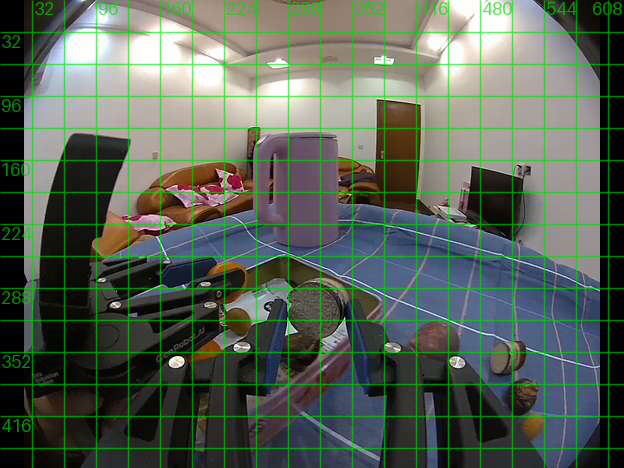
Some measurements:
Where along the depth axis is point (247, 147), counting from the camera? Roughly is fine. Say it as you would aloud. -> four hundred nine centimetres
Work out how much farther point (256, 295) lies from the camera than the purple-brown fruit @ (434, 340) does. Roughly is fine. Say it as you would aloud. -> twelve centimetres
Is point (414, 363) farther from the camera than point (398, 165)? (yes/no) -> no
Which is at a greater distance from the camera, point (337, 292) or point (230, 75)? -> point (230, 75)
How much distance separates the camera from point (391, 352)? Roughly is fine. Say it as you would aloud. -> seven centimetres
